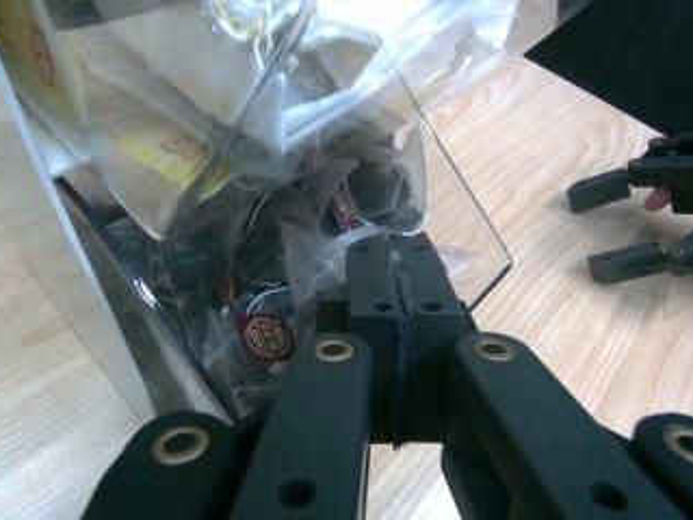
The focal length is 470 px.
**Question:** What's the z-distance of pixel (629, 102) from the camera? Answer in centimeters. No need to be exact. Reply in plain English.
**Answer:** Around 112 cm.

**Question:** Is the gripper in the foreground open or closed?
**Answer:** The gripper in the foreground is closed.

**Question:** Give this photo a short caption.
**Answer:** Robot gripper at a clear box of tea bags

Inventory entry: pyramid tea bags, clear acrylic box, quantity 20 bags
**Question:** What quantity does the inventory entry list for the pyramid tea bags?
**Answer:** The entry lists 20 bags.

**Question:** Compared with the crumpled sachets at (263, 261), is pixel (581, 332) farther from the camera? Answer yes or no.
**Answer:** yes

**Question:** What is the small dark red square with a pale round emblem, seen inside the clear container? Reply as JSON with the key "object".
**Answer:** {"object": "tea bag tag"}

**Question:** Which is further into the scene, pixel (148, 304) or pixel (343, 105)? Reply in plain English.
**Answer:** Probably pixel (148, 304).

